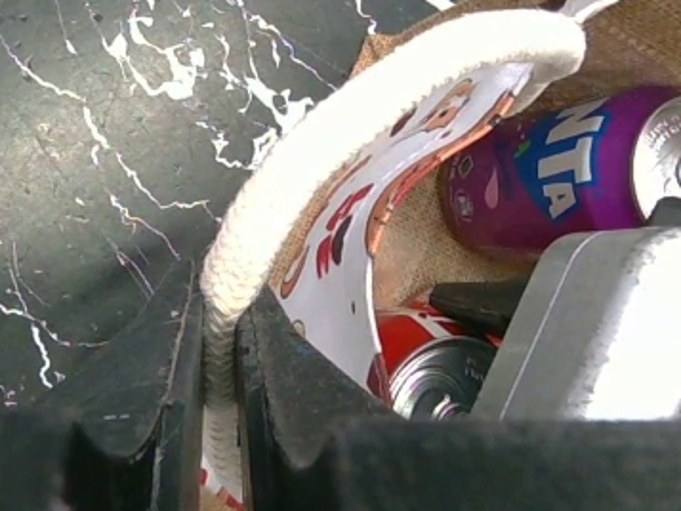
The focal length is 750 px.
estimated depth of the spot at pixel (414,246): 350 mm
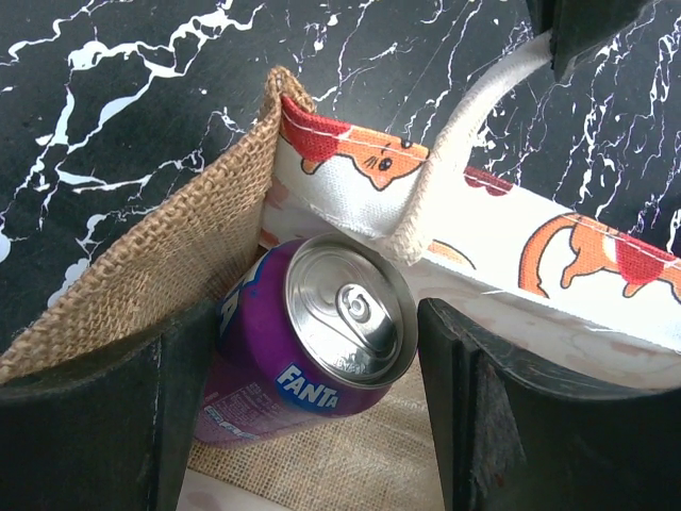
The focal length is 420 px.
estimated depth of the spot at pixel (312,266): 128 mm
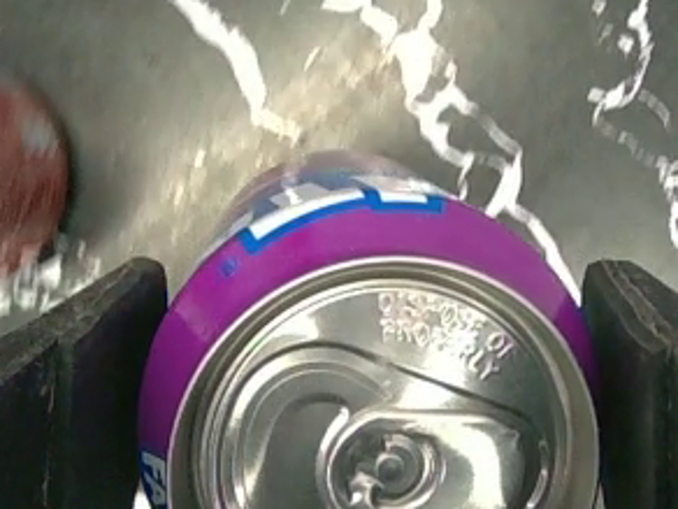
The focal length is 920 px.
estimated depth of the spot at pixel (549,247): 264 mm
